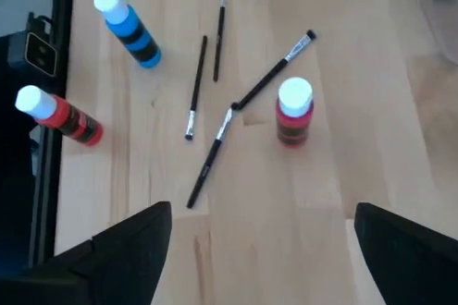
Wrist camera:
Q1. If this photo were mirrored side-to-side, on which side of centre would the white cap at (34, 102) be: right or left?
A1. right

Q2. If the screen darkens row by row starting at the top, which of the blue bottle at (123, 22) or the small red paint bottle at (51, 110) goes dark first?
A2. the blue bottle

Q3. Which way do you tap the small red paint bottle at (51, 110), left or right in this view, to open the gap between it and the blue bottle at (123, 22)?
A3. left

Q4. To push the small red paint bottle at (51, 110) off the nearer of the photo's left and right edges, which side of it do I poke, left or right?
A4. right

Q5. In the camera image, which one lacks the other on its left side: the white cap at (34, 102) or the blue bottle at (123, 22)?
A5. the white cap

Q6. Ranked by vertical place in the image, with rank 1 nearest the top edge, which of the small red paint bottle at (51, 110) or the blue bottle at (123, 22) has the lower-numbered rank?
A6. the blue bottle

